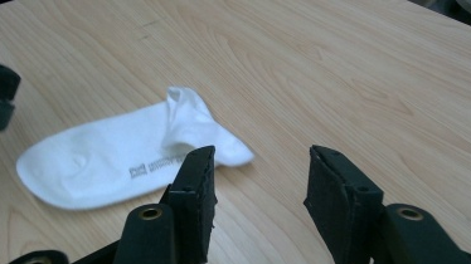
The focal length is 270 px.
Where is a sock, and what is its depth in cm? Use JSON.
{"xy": [108, 160], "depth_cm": 19.4}
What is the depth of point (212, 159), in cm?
9.4
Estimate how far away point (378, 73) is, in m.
0.265
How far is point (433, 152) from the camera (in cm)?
21.1
